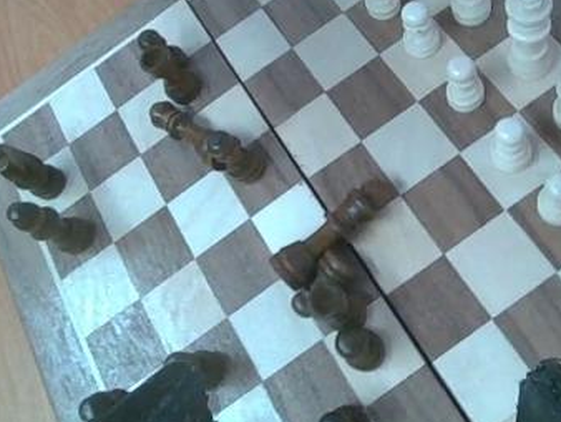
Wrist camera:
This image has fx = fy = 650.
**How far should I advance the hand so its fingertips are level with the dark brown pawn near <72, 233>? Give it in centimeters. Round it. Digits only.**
17

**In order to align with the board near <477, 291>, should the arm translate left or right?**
right

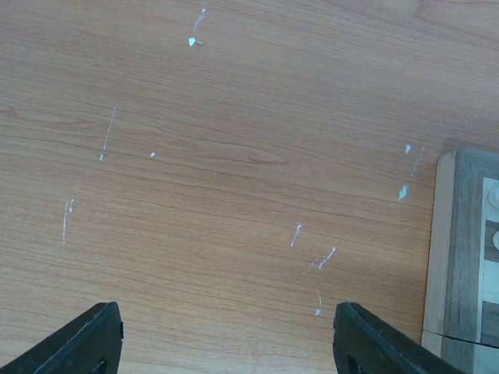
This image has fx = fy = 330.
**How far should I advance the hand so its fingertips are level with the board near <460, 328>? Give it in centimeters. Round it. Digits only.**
10

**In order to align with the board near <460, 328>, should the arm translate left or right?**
right

